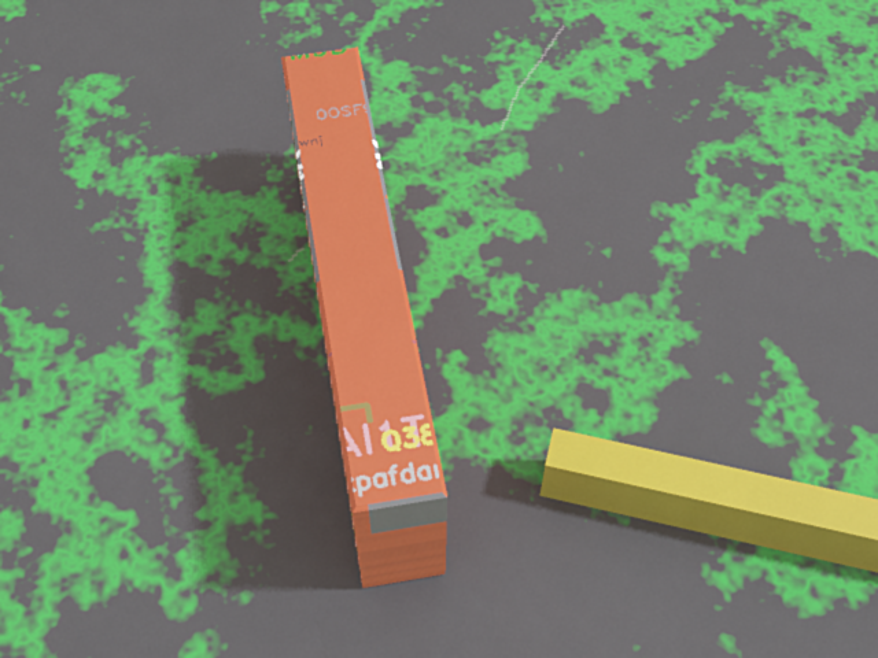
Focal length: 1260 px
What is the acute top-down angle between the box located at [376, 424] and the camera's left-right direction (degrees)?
80
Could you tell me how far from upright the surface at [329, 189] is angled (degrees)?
90
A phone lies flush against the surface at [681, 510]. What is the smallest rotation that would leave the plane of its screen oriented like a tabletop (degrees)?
90
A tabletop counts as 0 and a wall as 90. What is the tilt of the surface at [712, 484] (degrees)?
0
